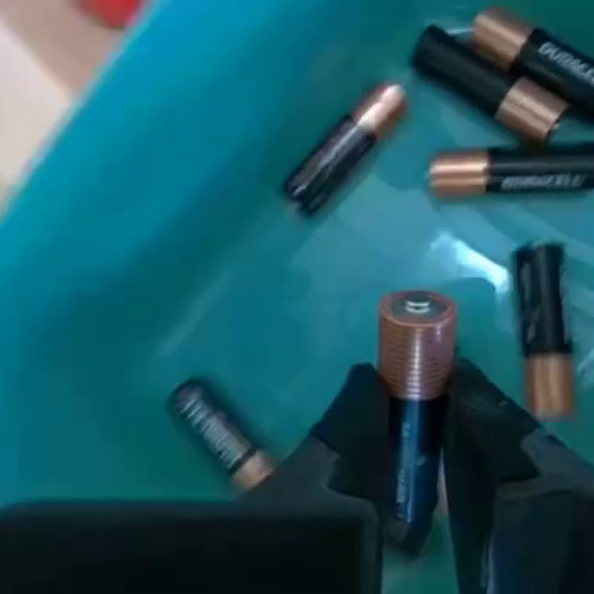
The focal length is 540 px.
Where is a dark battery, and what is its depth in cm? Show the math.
Location: (362, 129)
Endpoints: (296, 201), (399, 88)
Apparent size = √((399 - 296)² + (201 - 88)²) = 153 px
Actual size ≈ 4.7 cm
Distance = focal length × actual size / apparent size = 540 × 4.7 / 153 = 16.6 cm
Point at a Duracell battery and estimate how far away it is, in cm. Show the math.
Location: (527, 108)
Endpoints: (418, 43), (557, 126)
Apparent size = √((557 - 418)² + (126 - 43)²) = 162 px
Actual size ≈ 4.9 cm
Distance = focal length × actual size / apparent size = 540 × 4.9 / 162 = 16.3 cm
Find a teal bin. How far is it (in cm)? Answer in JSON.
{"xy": [149, 279], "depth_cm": 16.5}
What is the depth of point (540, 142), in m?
0.157
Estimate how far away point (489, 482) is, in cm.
6.2
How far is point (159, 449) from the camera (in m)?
0.171
